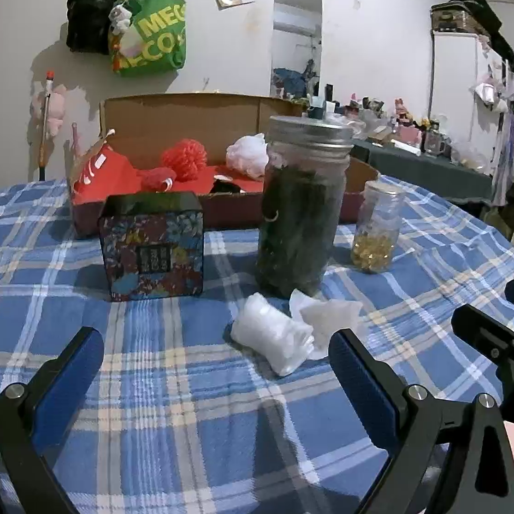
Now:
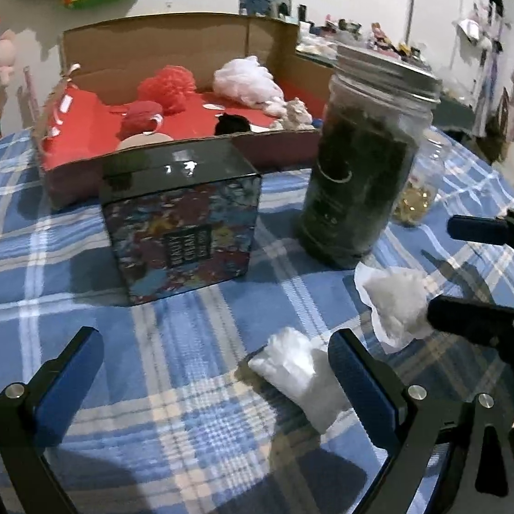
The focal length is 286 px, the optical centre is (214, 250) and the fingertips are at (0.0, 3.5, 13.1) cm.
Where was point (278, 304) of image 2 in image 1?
[219, 315]
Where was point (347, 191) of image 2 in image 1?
[282, 230]
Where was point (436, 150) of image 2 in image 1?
[391, 199]
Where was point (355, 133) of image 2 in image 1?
[283, 182]
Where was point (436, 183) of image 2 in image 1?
[394, 232]
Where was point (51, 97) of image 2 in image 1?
[88, 153]
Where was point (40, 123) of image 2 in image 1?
[75, 170]
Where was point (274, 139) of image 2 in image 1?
[251, 200]
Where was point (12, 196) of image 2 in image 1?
[46, 223]
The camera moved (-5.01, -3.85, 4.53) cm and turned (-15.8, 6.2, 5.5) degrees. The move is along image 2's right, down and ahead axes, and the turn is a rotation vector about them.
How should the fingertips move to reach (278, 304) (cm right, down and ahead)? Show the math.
In image 1: (219, 315)
Lens distortion: small
Corrected for the turn = (219, 315) rotated by (15.8, -6.2, -5.5) degrees = (190, 236)
Disparity in x = 190 - 278 = -88 px
Pixels from centre = 190 - 214 = -24 px
Depth = (focal length * move right - pixels from centre * move ahead) / disparity = (286 * (-5.01) - (-24) * 4.53) / (-88) = (-1432.86 - (-108.72)) / (-88) = -1324.14 / (-88) = 15.0 cm
Right of the camera ≈ 3.5 cm
Down from the camera ≈ 2.9 cm
From the fingertips = (right, down, depth) - fingertips = (3.5, 2.9, 15.0) - (0.0, 3.5, 13.1) = (3.5, -0.6, 1.9) cm
Between the fingers? no
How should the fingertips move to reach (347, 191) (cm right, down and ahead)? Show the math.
In image 1: (282, 230)
Lens distortion: too large to triangulate
Estimated depth ≈ 13.5 cm
Right of the camera ≈ 6.9 cm
Down from the camera ≈ -3.1 cm
From the fingertips = (right, down, depth) - fingertips = (6.9, -3.1, 13.5) - (0.0, 3.5, 13.1) = (6.9, -6.6, 0.4) cm
Between the fingers? no
